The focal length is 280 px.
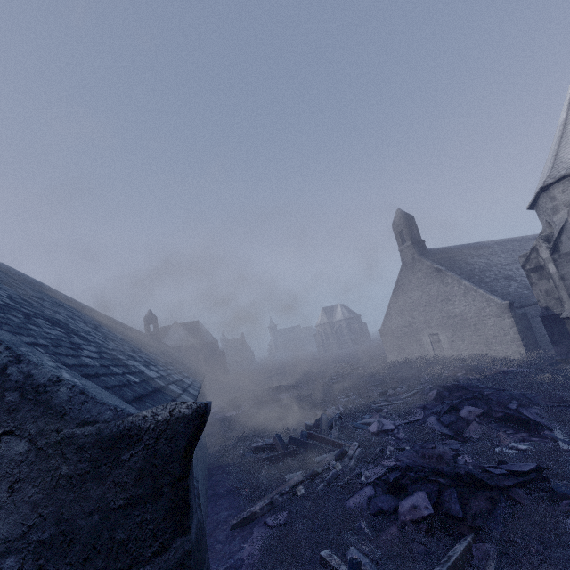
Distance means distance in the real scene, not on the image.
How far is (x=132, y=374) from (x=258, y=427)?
9.86 metres

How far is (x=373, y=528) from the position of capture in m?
4.80

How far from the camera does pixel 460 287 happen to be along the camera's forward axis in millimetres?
19781

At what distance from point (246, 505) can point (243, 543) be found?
926mm

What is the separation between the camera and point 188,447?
5.68ft

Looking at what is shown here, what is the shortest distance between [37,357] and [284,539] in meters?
5.24

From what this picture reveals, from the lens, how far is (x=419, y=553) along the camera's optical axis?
392 centimetres

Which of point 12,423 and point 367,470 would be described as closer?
point 12,423

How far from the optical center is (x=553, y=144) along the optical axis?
12.7 metres

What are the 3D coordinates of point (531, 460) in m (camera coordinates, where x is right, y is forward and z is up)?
(4.98, 5.76, -3.54)

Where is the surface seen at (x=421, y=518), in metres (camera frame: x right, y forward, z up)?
(2.12, 4.43, -3.63)

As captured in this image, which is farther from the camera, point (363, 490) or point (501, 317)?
point (501, 317)

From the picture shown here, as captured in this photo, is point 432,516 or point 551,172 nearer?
point 432,516

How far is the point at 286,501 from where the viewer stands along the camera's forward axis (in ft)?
19.7

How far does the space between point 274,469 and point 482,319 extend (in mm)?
16953

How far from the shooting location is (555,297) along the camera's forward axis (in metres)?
13.4

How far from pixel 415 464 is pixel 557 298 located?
12.7 m

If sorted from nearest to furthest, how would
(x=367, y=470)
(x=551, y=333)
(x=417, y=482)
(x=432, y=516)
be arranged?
1. (x=432, y=516)
2. (x=417, y=482)
3. (x=367, y=470)
4. (x=551, y=333)

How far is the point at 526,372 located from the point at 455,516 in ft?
31.7

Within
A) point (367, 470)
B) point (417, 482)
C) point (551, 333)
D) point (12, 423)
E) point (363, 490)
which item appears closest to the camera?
point (12, 423)

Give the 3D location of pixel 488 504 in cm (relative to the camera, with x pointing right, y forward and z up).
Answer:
(326, 457, -352)

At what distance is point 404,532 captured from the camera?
4402 mm

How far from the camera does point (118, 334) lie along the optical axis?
10.7 metres
